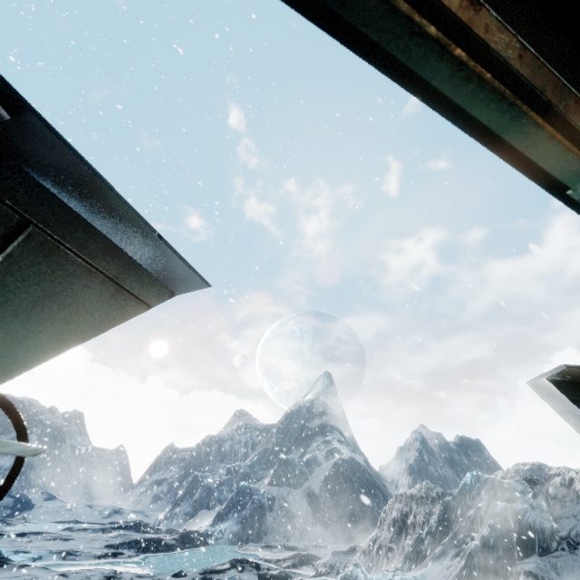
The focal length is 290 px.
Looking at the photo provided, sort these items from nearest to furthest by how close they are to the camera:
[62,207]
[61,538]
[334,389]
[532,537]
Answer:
[62,207], [532,537], [61,538], [334,389]

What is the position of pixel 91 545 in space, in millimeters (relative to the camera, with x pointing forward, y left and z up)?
(24031, 16409, -21140)

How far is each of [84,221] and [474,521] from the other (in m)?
18.9

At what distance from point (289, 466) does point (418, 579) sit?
37.0 meters

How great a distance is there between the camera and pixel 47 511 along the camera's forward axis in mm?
53156

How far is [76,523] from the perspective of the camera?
49.4m

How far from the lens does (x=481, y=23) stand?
56cm

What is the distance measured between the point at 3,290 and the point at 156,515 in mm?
81162

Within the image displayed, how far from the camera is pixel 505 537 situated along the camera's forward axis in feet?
37.3

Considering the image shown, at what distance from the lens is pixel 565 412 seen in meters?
1.70

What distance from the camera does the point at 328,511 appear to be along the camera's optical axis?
37500mm

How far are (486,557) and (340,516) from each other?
3193 centimetres

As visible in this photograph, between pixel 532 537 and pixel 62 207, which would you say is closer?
pixel 62 207

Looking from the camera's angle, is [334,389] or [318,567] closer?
[318,567]

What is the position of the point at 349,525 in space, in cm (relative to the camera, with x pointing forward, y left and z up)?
(3603, -738, -2922)

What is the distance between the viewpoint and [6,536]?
24.6 m

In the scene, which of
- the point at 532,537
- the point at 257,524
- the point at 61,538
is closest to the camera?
the point at 532,537

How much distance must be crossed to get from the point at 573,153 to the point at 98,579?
21819 millimetres

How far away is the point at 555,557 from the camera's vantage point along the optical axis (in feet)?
34.1

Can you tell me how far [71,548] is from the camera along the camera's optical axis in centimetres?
2223

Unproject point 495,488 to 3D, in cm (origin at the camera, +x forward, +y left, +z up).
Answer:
(1403, -993, -962)

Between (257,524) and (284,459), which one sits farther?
(284,459)

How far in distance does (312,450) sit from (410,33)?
5974 centimetres
